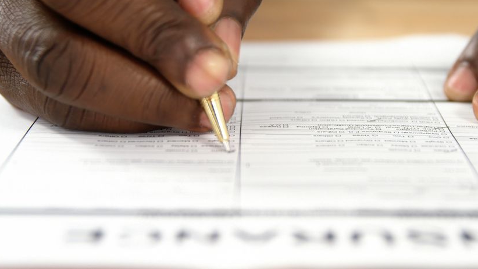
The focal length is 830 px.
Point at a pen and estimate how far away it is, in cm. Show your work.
Position in the image: (217, 118)
Edges: (209, 96), (228, 151)
Apparent span = √((228 - 209)² + (151 - 96)²) = 58 px
Actual span ≈ 2.2 cm
Depth = focal length · actual span / apparent span = 830 · 2.2 / 58 = 31.5 cm
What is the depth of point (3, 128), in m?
0.330
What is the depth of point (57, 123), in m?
0.326
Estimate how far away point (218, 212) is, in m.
0.274
